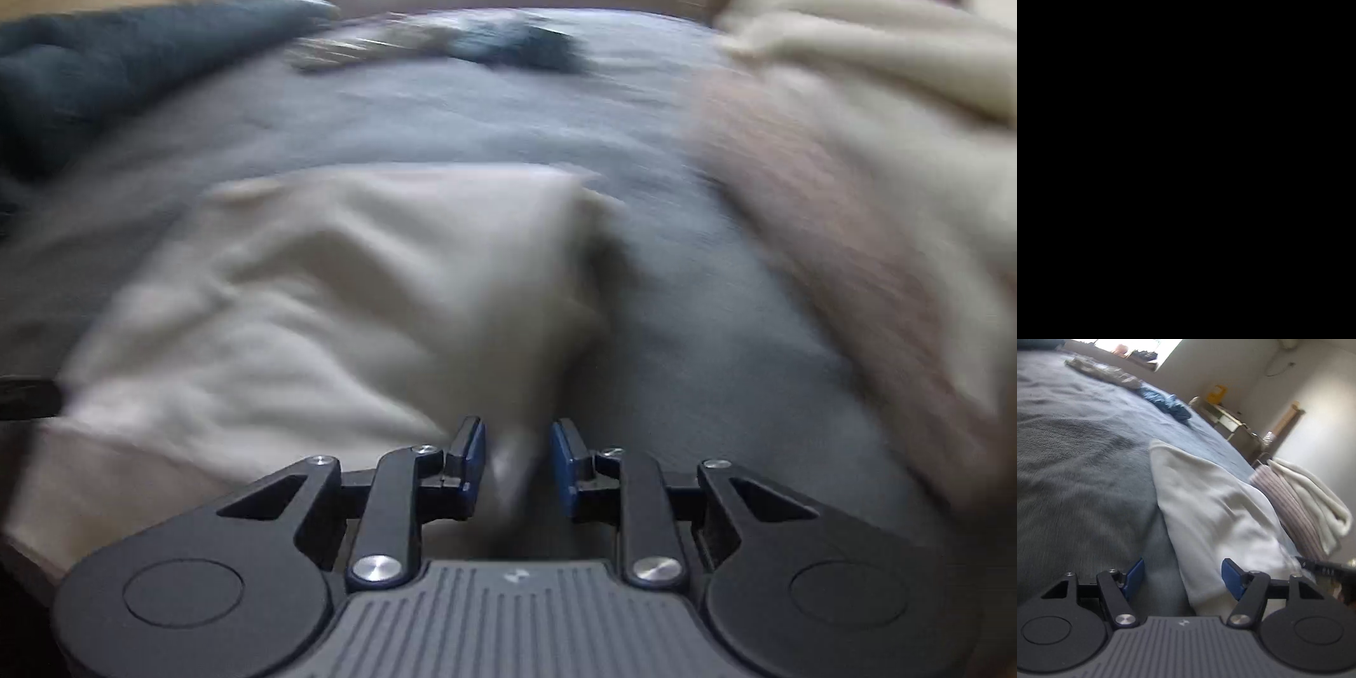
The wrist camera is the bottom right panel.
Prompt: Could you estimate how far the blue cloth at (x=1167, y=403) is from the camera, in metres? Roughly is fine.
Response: 0.71 m

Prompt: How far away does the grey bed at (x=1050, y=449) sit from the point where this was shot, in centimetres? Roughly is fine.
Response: 17 cm

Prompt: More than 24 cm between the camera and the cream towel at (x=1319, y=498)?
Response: Yes

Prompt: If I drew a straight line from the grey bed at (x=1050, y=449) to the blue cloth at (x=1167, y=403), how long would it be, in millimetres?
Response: 652 mm

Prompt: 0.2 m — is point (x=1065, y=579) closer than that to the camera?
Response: Yes

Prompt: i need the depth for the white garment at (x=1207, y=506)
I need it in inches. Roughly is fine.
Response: 9 in

